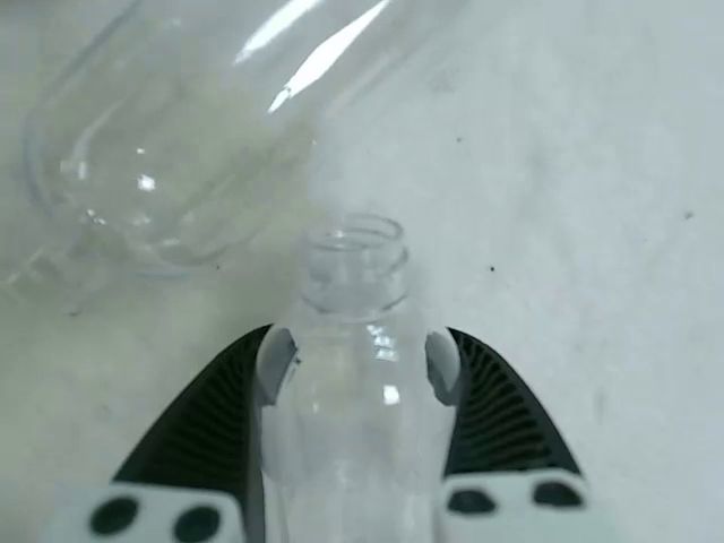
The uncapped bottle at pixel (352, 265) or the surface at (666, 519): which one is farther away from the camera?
the surface at (666, 519)
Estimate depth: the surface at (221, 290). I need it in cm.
about 12.8 cm
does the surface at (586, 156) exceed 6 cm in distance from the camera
yep
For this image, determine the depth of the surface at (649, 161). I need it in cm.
about 12.9 cm
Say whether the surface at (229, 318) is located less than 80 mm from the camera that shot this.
nope
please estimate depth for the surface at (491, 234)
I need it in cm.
about 13.0 cm
